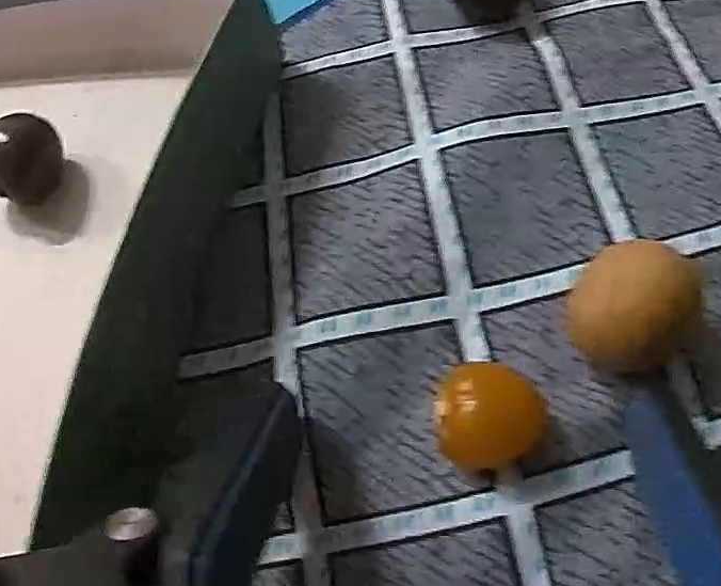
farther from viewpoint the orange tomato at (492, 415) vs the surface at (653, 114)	The surface at (653, 114)
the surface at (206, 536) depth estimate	8.1 cm
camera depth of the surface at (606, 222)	14.2 cm
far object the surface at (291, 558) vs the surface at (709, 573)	The surface at (291, 558)
